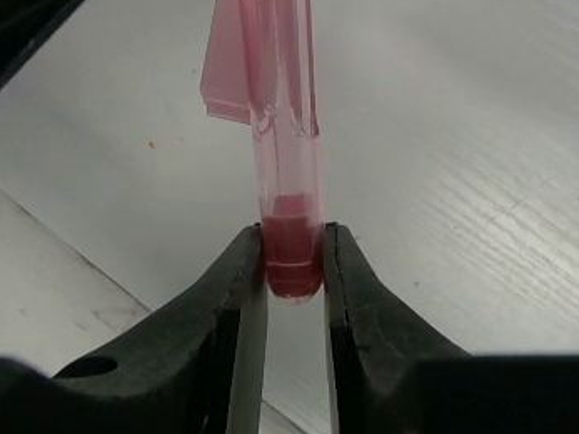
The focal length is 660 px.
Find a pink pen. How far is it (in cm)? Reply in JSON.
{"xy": [259, 52], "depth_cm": 12.5}
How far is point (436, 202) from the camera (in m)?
0.240
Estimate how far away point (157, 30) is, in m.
0.266
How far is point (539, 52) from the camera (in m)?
0.213
